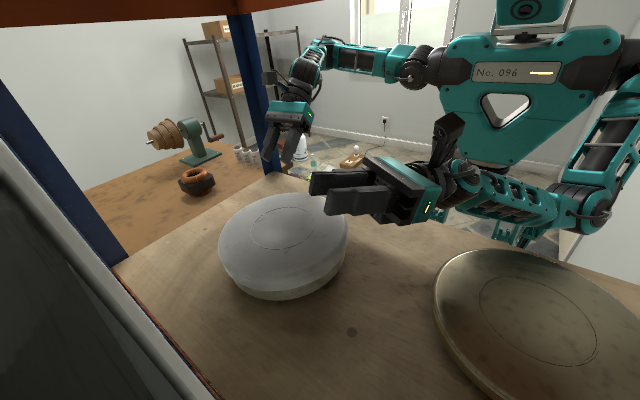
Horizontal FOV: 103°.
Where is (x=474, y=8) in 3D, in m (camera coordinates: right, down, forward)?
(1.238, -1.534, 2.064)

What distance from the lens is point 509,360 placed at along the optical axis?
28.7cm

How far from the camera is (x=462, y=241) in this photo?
0.470 m

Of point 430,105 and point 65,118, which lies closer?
point 65,118

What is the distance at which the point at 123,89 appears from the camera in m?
2.291

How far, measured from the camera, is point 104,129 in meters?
2.264

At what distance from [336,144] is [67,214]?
10.003 feet

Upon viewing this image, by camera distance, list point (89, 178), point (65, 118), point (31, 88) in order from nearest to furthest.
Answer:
point (31, 88)
point (65, 118)
point (89, 178)

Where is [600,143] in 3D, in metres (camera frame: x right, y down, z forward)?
(0.516, -0.104, 0.474)

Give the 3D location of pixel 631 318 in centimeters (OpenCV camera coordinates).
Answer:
(37.8, 14.4, 31.2)

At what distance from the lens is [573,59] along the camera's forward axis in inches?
19.88

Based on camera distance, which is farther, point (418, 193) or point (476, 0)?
point (476, 0)

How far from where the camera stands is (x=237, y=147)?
3.111 ft

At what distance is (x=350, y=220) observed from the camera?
54.8 cm

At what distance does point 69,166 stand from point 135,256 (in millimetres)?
2404

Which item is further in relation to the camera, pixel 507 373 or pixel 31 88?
pixel 31 88

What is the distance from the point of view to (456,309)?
0.342 metres

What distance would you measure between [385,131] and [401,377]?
9.936 ft

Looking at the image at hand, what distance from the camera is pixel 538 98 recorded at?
1.853ft

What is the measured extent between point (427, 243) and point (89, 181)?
2.889 meters

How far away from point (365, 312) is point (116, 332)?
5.523 ft

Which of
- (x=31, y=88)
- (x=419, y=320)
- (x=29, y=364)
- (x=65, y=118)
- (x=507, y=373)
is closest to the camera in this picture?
(x=507, y=373)

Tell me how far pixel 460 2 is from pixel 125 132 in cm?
312.1
